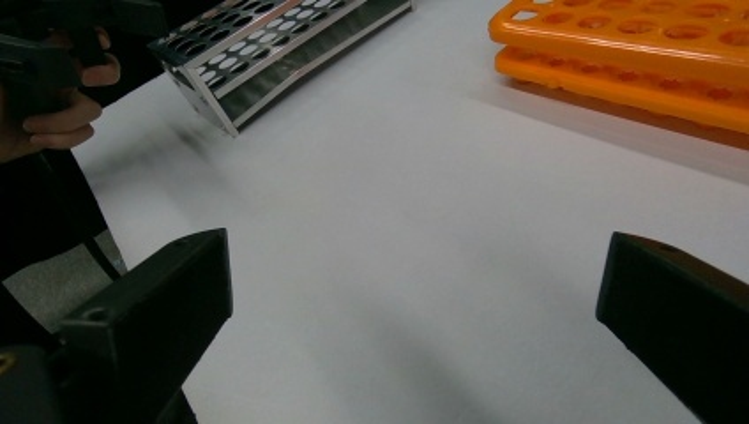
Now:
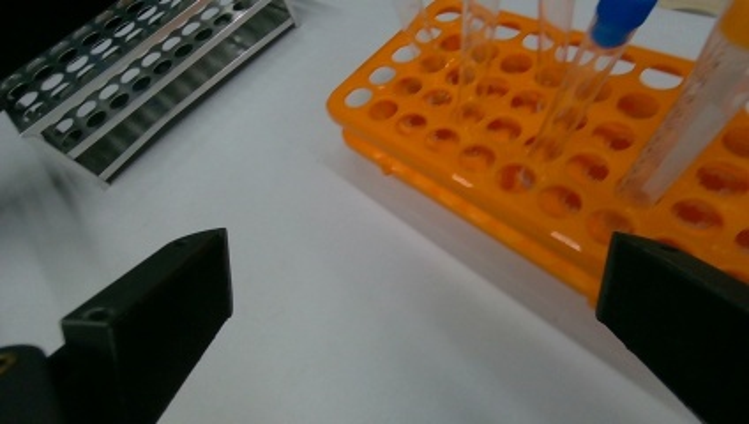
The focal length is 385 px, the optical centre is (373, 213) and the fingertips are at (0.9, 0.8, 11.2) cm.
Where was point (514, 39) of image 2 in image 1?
out of view
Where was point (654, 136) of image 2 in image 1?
out of view
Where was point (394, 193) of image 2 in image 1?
[557, 111]
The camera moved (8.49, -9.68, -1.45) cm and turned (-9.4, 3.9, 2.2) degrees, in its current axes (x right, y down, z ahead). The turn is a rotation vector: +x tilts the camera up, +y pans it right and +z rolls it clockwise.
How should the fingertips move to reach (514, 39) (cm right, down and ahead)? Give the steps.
In image 1: out of view, so can't triangulate
Depth by eye ~ 22.8 cm
Right of the camera ~ 8.5 cm
Down from the camera ~ -10.4 cm
Offset = (right, down, depth) - fingertips = (8.5, -10.4, 22.8) - (0.9, 0.8, 11.2) = (7.6, -11.2, 11.6) cm
If I closed now, would that point be between the fingertips? no
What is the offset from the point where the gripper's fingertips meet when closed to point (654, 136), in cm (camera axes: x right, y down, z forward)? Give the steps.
In image 1: out of view, so can't triangulate
Depth by eye ~ 14.2 cm
Right of the camera = (x - centre x) * depth / focal length = (654 - 373) * 14.2 / 385 = 10.4 cm
Down from the camera = (y - centre y) * depth / focal length = (136 - 213) * 14.2 / 385 = -2.8 cm
Offset = (right, down, depth) - fingertips = (10.4, -2.8, 14.2) - (0.9, 0.8, 11.2) = (9.5, -3.6, 3.0) cm
If I closed now, would that point be between the fingertips? no
